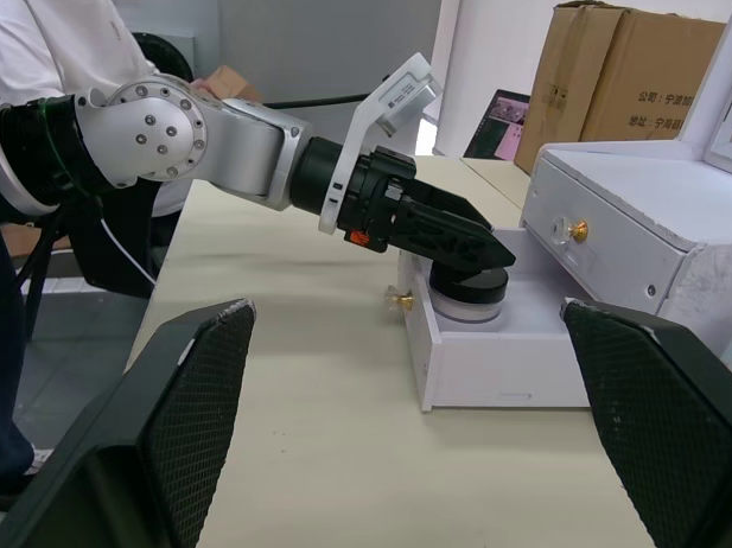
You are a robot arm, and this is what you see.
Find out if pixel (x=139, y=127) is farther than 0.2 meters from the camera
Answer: Yes.
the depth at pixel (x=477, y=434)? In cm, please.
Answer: ~25.0 centimeters.
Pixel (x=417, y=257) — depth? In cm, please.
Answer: ~30.3 centimeters.
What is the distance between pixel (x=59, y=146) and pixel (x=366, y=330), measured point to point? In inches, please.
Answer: ~8.4 inches.
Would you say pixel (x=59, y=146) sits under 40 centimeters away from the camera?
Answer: Yes.
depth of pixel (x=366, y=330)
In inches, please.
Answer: ~12.4 inches.
